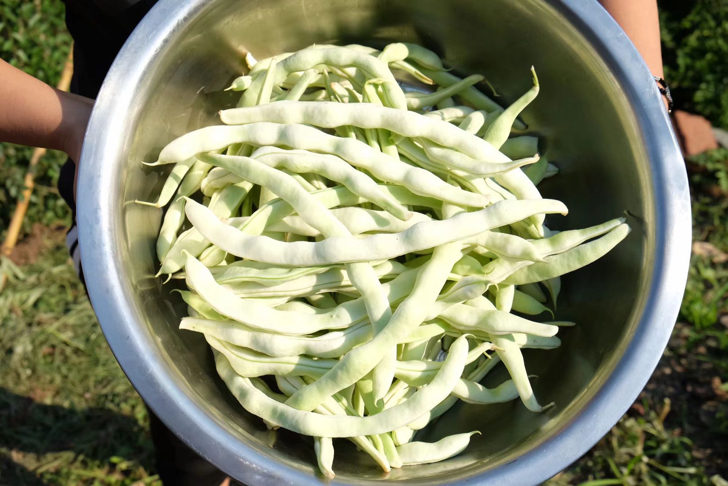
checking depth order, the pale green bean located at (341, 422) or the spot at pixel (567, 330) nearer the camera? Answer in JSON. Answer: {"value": "pale green bean located at (341, 422)"}
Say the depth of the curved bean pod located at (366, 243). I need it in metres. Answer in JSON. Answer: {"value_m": 0.449}
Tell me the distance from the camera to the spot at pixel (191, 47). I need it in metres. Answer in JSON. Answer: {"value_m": 0.490}
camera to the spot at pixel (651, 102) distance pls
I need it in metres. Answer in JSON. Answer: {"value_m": 0.467}
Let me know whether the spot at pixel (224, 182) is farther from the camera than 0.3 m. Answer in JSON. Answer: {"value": true}
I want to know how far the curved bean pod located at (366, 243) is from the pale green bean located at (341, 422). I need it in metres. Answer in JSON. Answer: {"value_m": 0.097}
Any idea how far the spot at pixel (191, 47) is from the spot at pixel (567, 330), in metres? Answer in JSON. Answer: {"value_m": 0.287}
